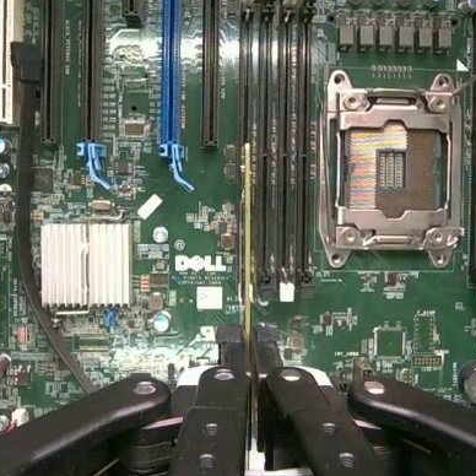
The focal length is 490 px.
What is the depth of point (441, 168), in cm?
25.5
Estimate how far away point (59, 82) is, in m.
0.25
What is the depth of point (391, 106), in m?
0.25
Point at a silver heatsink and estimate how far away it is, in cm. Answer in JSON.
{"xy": [86, 264], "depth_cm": 24.5}
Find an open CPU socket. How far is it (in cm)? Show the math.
Pixel: (394, 167)
Edge pixels: (390, 88), (390, 249)
Size in the image = 249 − 88 = 161 px
Actual size ≈ 8.4 cm
Distance from the camera = focal length × actual size ÷ size in the image = 490 × 8.4 ÷ 161 = 25.6 cm
